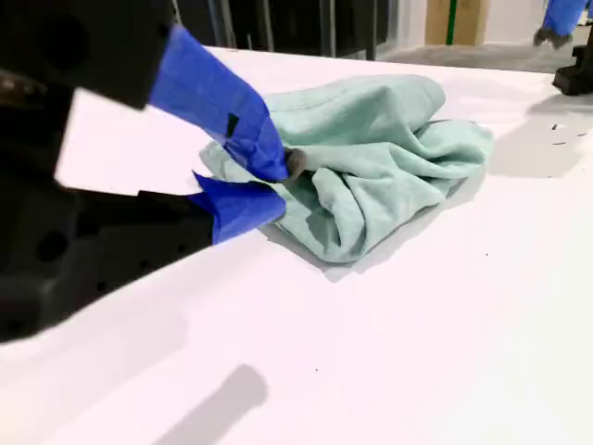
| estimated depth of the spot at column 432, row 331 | 12.7 cm |
